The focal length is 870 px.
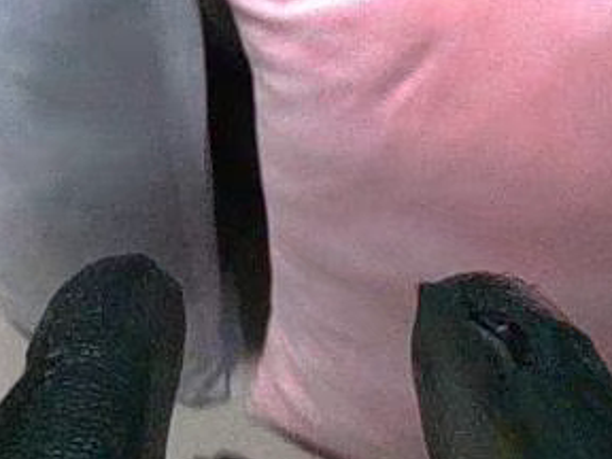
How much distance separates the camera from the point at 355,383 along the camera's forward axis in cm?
51.0

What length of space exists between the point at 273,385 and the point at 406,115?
0.956 ft

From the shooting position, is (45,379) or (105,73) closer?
(45,379)

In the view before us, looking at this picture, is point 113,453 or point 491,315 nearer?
point 113,453

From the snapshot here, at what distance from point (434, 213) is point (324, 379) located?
180 millimetres

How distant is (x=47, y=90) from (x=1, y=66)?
1.00 inches

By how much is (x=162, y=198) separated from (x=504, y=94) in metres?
0.196

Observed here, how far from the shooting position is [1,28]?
382 mm

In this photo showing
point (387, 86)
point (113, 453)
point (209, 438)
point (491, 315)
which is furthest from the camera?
point (209, 438)

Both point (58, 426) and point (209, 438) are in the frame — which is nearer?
point (58, 426)

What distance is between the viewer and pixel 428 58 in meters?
0.353

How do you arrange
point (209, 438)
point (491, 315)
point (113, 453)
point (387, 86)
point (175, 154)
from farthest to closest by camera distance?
point (209, 438) > point (175, 154) > point (387, 86) > point (491, 315) > point (113, 453)

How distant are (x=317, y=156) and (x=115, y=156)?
0.352ft

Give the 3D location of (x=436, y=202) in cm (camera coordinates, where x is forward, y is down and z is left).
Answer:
(38.4, -1.1, -5.6)

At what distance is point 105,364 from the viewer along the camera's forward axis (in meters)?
0.071

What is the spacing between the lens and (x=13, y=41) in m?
0.384

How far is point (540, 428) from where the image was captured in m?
0.071

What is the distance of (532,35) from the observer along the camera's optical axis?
1.132 feet

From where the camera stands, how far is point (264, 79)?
0.398 metres

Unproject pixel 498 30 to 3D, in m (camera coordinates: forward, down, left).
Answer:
(0.347, -0.078, -0.075)

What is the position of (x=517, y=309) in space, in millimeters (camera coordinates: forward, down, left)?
(85, 8, -20)

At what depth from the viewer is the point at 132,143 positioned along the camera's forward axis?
1.401 ft

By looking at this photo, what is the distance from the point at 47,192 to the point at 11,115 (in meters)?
0.053
